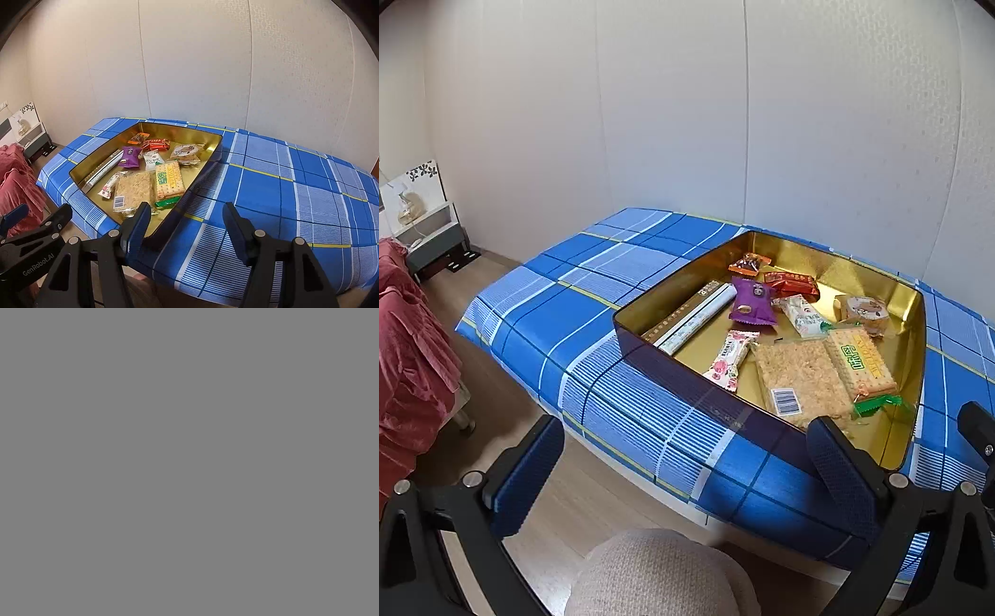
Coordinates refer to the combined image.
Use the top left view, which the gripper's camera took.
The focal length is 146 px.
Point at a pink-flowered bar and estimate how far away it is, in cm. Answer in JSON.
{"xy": [110, 184], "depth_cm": 27.9}
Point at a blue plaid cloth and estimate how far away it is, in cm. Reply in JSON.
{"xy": [272, 184], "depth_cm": 27.2}
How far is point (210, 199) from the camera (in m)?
0.260
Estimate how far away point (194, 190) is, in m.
0.264
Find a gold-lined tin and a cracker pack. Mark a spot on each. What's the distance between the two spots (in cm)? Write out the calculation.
Gold-lined tin: at (179, 132), depth ≈ 38.4 cm
Cracker pack: at (168, 181), depth ≈ 26.1 cm
Difference across the image ≈ 11.7 cm
Depth difference = 38.4 − 26.1 = 12.3 cm
Straight-line distance = √(difference across the image² + depth difference²) = √(11.7² + 12.3²) = 17.0 cm
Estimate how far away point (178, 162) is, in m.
0.313
